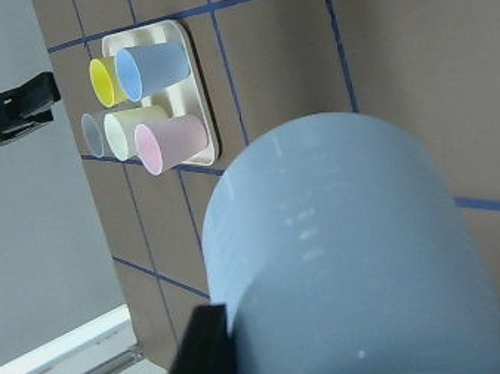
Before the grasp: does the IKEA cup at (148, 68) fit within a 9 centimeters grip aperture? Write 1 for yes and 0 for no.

1

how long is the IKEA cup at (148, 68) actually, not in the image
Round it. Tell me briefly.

About 10 centimeters.

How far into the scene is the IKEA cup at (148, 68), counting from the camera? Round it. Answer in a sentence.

I'd estimate 93 centimeters.

